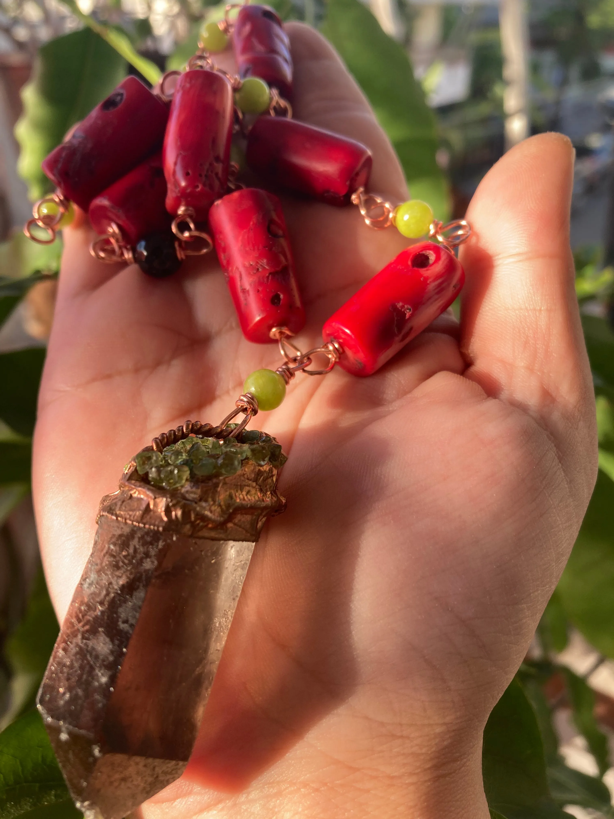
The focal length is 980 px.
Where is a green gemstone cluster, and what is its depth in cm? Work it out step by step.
Pixel: (208, 458)
Opposite edges: (137, 470), (280, 445)
Size in pixels = √((280 - 137)² + (470 - 445)²) = 145 px
Real size ≈ 2.0 cm
Depth = focal length × real size / size in pixels = 980 × 2.0 / 145 = 13.5 cm
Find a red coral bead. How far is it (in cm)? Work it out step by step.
Pixel: (256, 261)
Opposite edges: (238, 191), (271, 340)
Size in pixels = √((271 - 238)² + (340 - 191)²) = 153 px
Real size ≈ 2.5 cm
Depth = focal length × real size / size in pixels = 980 × 2.5 / 153 = 16.0 cm
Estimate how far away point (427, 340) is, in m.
0.160
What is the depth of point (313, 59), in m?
0.202
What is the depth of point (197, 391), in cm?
16.4
